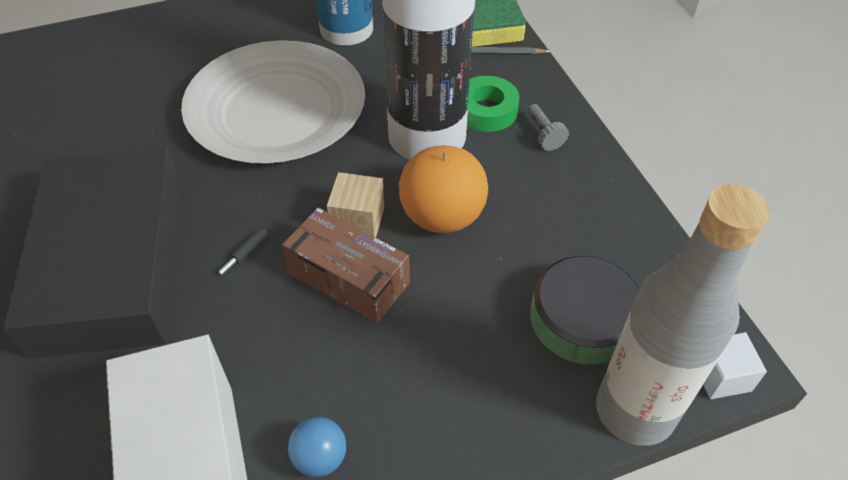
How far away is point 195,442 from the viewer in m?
0.464

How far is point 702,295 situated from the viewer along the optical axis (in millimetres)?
421

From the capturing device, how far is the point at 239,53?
2.595ft

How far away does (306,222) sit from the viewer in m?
0.625

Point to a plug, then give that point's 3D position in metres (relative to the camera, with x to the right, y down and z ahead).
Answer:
(245, 249), at (-0.152, 0.008, 0.646)

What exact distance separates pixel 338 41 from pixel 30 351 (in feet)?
1.449

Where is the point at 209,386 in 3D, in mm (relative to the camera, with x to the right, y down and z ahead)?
(-137, 94, 487)

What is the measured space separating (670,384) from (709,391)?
0.114 m

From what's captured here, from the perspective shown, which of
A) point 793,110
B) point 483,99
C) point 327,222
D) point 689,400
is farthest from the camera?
point 793,110

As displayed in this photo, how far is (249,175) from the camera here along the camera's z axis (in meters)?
0.711

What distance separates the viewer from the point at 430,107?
66.8 cm

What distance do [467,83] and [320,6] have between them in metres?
0.224

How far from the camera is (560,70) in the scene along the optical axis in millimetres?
807

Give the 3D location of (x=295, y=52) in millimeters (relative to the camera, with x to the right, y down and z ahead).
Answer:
(-135, -197, 797)

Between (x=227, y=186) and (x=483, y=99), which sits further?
(x=483, y=99)

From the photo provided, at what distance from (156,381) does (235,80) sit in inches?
15.28

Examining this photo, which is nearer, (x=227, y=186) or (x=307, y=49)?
(x=227, y=186)

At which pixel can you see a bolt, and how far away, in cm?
(548,130), 71.3 cm

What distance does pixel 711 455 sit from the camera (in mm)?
1516
